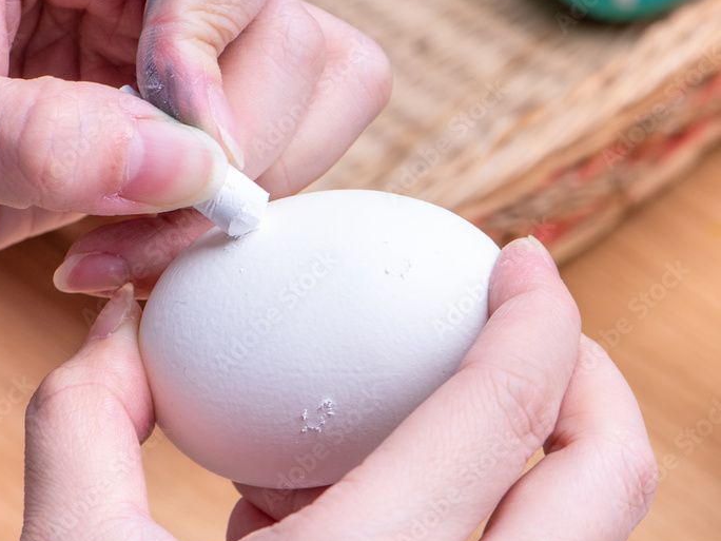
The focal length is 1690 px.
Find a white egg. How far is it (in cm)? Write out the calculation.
Position in the image: (311, 333)
Opposite edges: (159, 419), (485, 235)
Apparent size = √((485 - 159)² + (419 - 235)²) = 374 px
Actual size ≈ 5.5 cm
Distance = focal length × actual size / apparent size = 1690 × 5.5 / 374 = 24.9 cm
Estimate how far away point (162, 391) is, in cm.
25.5
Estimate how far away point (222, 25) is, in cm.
27.1
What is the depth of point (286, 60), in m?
0.289
